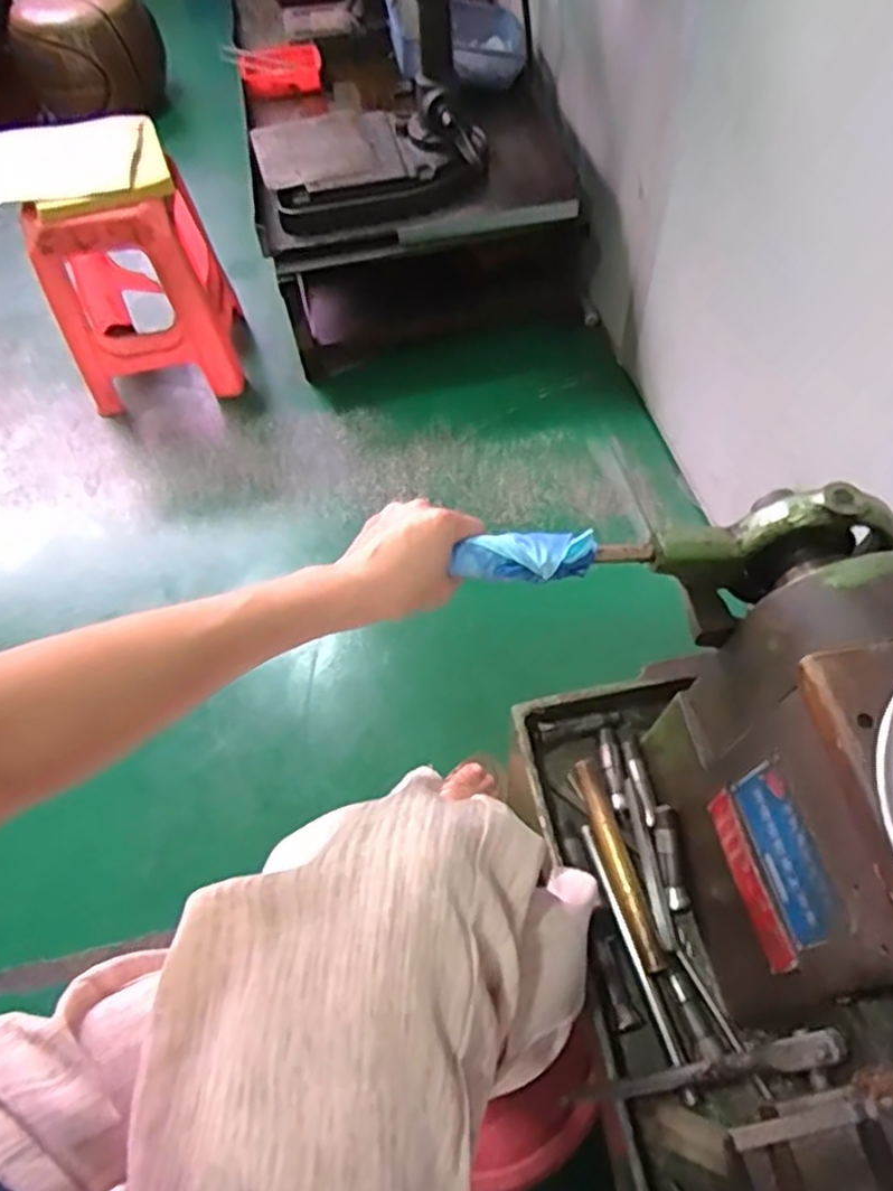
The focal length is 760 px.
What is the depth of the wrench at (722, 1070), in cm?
46.7
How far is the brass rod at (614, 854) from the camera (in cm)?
58.8
